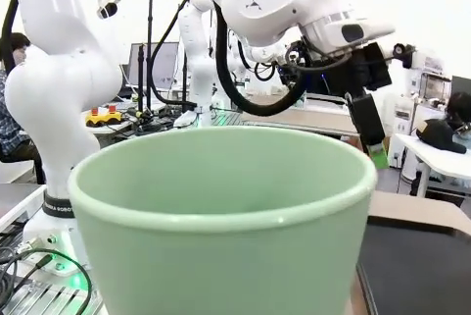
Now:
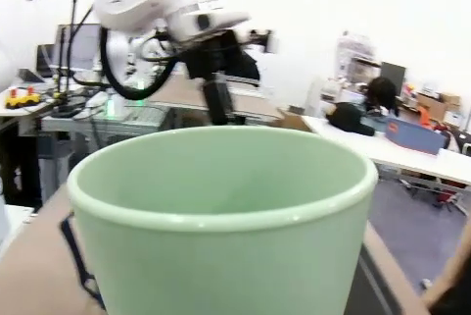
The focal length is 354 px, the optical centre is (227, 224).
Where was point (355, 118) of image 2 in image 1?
[448, 135]
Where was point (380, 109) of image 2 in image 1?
[469, 126]
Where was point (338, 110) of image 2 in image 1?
[428, 127]
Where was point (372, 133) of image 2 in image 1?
[464, 151]
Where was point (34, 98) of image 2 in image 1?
[117, 116]
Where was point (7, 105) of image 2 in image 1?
[88, 123]
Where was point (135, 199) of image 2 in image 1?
moved
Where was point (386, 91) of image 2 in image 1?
[465, 106]
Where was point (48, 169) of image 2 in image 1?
hidden
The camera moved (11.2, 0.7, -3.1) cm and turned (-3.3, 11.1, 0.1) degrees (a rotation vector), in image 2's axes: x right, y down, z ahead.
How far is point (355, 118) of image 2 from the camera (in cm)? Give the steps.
Match in image 1: (448, 135)
Lens distortion: too large to triangulate
Depth by eye ≈ 144.7 cm
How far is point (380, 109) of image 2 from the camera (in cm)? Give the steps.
Match in image 1: (469, 126)
Lens distortion: too large to triangulate
Depth by eye ≈ 149.1 cm
